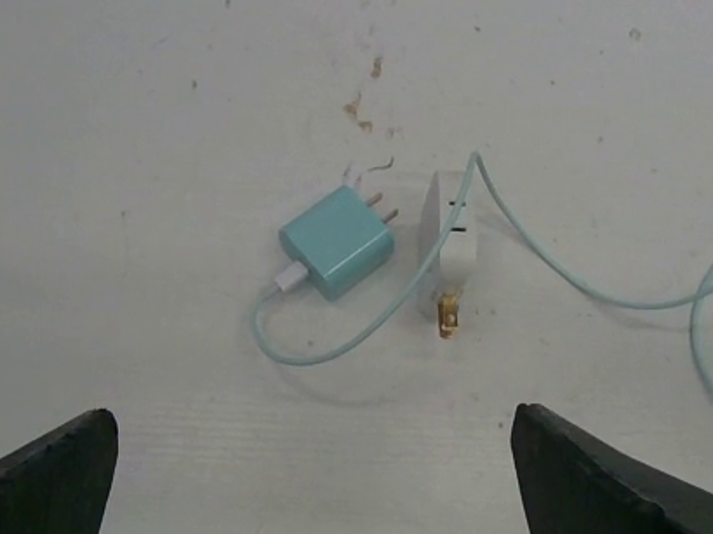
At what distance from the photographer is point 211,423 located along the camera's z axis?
12.69 inches

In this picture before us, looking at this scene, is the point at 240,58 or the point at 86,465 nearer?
the point at 86,465

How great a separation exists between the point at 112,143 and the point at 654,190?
0.999ft

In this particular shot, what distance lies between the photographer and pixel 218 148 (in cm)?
38.3

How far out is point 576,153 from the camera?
1.276ft

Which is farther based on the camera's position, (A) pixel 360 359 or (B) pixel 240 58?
(B) pixel 240 58

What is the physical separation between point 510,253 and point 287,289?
0.120 meters

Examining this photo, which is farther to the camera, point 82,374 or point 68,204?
point 68,204

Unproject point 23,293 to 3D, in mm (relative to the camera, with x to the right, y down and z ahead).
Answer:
(-171, 14, 345)

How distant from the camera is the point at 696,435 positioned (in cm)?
32.8

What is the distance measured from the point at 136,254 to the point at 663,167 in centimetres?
29.6

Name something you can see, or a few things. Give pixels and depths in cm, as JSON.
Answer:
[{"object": "teal charger", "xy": [338, 244], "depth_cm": 33.1}, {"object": "white adapter", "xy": [453, 246], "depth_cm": 29.3}]

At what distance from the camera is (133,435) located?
1.046ft

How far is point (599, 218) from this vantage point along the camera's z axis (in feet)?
1.225

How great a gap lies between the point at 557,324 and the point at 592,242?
2.06 inches

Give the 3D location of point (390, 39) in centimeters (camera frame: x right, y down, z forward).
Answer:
(2.0, -13.7, 41.6)

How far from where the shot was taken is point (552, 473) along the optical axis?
120 millimetres

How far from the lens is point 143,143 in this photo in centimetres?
38.2
